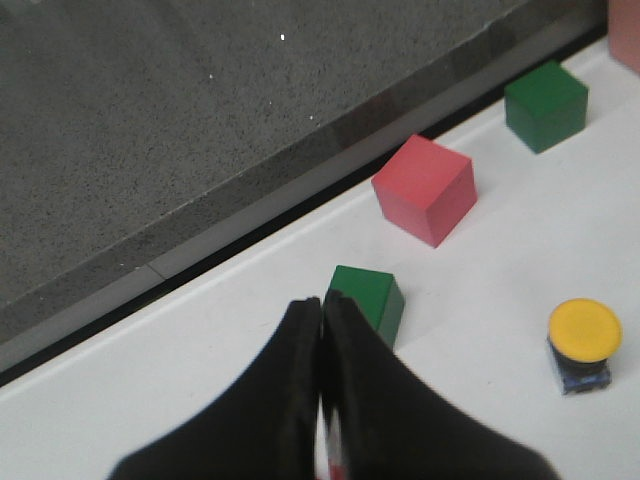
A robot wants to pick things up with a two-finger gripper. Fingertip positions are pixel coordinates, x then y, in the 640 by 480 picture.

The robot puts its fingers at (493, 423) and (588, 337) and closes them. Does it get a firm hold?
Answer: No

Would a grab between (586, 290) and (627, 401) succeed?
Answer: Yes

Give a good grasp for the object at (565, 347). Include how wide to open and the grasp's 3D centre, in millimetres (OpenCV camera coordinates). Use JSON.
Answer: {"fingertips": [[529, 331], [637, 361]], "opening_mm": 60, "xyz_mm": [163, 80, 309]}

